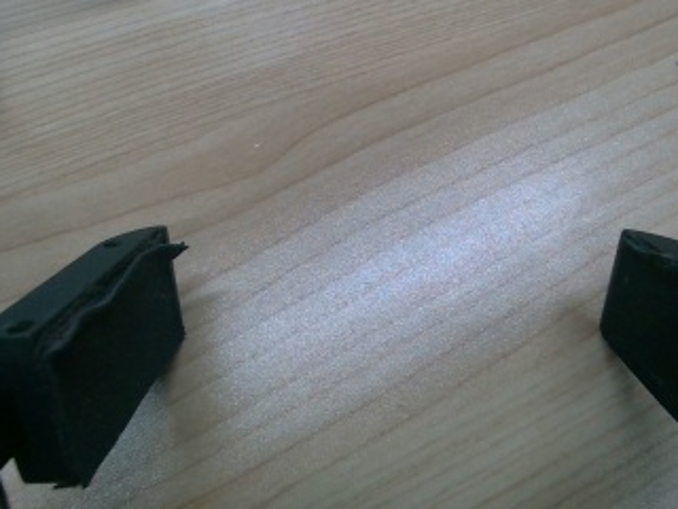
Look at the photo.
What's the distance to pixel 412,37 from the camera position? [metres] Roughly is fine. approx. 0.13 m
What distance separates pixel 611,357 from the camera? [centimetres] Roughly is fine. approx. 9 cm
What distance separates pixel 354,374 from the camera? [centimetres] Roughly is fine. approx. 9 cm
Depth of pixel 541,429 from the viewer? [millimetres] approx. 89 mm
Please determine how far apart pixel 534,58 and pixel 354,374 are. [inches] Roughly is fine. approx. 4 in
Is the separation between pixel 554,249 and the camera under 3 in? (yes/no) no
